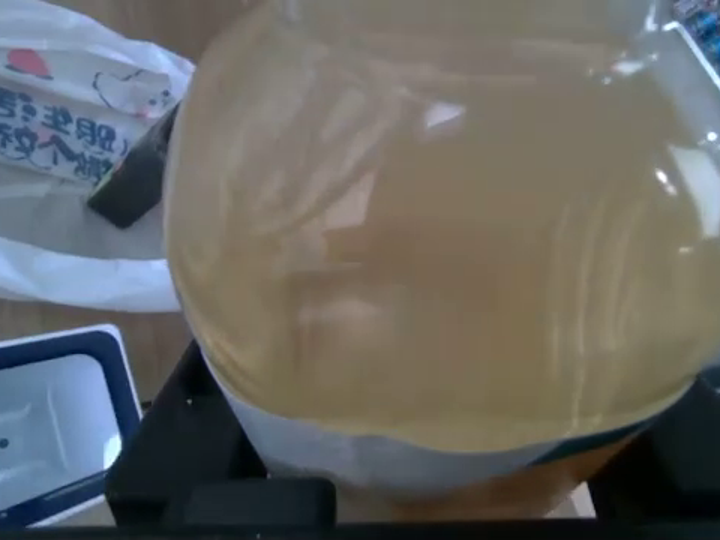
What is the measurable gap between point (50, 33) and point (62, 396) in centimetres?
26.2

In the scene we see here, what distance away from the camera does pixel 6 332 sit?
11.79 inches

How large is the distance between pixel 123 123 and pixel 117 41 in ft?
0.203

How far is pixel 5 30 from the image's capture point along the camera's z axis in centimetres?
34.5

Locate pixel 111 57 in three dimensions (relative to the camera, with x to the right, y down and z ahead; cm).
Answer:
(-18.4, -15.8, 36.5)

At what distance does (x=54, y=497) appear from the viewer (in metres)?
0.284

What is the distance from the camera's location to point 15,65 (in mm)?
351

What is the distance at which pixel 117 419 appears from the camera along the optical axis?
1.064ft

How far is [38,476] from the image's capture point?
28.1 centimetres

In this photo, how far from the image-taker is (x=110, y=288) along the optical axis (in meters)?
0.337

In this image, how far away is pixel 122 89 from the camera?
0.378m

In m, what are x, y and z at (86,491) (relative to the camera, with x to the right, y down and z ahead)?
(-0.165, 0.134, 0.297)

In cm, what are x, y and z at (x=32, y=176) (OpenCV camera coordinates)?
(-22.5, -6.5, 33.8)

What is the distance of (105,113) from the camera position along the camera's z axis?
38.6cm
